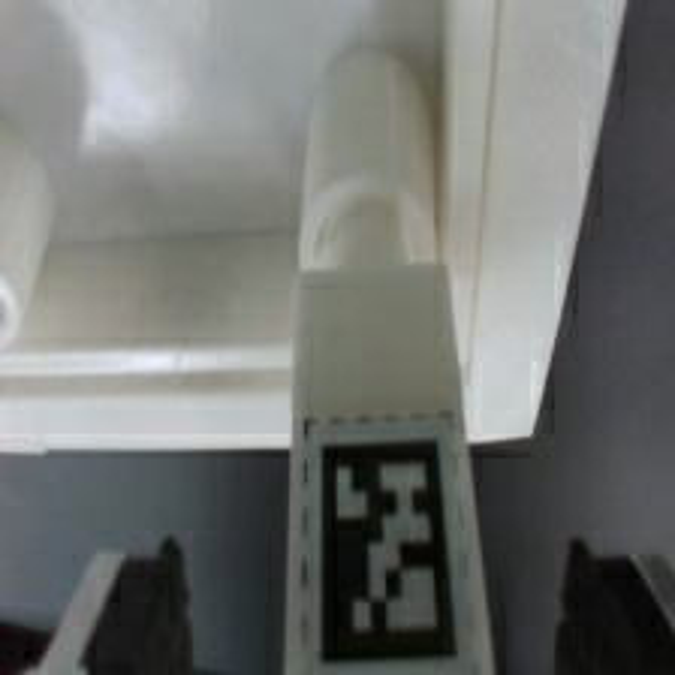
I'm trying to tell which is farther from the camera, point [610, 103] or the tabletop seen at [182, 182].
the tabletop seen at [182, 182]

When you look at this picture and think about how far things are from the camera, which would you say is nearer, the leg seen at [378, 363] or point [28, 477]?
the leg seen at [378, 363]

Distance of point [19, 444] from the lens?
approximately 7.0 in

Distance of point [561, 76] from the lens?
approximately 3.6 in

